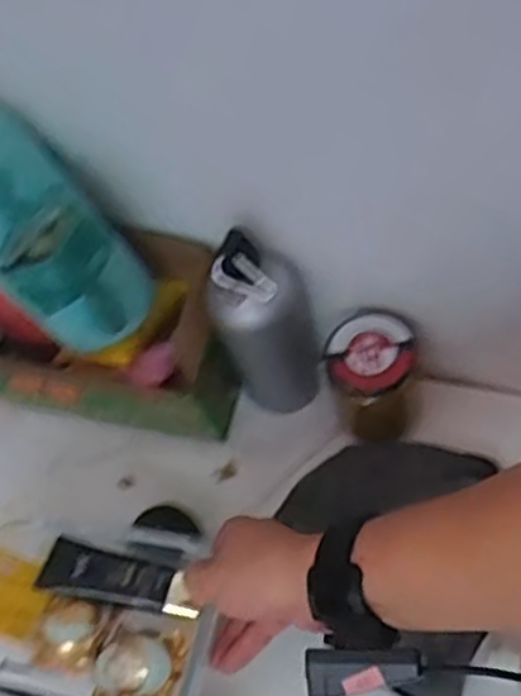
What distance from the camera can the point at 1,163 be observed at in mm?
571

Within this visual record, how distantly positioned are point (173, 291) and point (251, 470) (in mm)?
182

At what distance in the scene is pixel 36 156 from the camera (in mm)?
605

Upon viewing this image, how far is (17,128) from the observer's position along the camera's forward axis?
59.9cm

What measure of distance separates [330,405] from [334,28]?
1.177 ft

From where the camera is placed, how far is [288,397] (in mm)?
741

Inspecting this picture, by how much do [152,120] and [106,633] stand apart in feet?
2.111

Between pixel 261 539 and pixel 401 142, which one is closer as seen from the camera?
pixel 261 539

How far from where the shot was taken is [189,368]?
2.148ft

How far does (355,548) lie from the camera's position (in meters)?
0.469

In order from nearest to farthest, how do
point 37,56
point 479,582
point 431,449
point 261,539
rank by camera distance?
1. point 479,582
2. point 261,539
3. point 431,449
4. point 37,56

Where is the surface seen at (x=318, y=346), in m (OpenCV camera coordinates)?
(0.052, -0.001, 0.716)

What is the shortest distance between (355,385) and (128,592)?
0.751ft

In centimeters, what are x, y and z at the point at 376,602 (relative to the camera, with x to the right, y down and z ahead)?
(6.8, 14.8, 47.0)

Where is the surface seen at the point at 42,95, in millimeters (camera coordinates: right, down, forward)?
(-260, -307, 1058)

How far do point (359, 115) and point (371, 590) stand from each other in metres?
0.568

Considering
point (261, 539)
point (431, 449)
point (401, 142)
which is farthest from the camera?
point (401, 142)

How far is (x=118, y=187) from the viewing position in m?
1.138

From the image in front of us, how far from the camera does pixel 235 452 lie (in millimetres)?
777

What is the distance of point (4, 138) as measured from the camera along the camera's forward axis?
584 mm

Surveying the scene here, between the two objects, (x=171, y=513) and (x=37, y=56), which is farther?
(x=37, y=56)

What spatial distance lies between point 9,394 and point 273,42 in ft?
1.421
